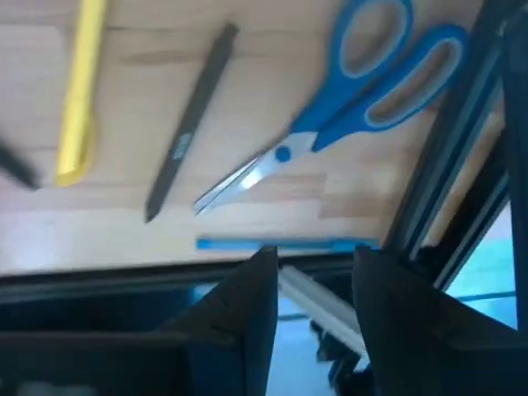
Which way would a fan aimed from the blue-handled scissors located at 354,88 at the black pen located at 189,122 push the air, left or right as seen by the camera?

left

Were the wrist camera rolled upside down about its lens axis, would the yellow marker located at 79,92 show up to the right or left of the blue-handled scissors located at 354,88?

right

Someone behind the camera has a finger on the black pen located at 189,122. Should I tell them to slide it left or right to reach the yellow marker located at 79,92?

left

